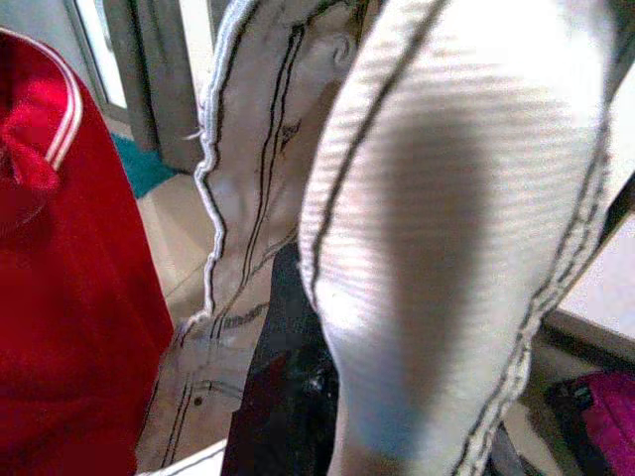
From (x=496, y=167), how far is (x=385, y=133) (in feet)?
0.050

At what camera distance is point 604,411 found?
0.759m

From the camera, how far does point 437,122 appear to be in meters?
0.051

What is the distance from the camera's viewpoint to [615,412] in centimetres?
75.2

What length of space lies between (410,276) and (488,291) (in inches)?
0.46

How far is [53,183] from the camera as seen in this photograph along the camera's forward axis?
0.270 m

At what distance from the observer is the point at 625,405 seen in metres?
0.754

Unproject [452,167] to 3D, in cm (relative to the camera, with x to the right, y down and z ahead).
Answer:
(1.8, -0.8, 5.2)

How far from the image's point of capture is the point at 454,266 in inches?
2.21

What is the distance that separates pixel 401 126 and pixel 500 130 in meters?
0.012

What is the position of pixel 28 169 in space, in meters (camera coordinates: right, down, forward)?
(-0.186, -0.040, 0.258)

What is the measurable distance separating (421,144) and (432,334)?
0.028 m

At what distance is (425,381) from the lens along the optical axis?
61 mm

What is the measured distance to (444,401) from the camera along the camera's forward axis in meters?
0.062

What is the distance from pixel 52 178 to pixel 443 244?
0.963 feet

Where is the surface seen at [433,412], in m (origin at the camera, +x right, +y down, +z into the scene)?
(0.018, 0.028, 0.062)

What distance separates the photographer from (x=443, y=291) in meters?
0.057
